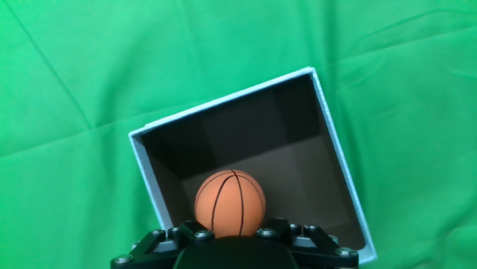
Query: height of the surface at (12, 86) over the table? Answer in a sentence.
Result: It's 0.0 centimetres up.
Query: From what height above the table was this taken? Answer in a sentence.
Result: The camera is at 32.1 centimetres.
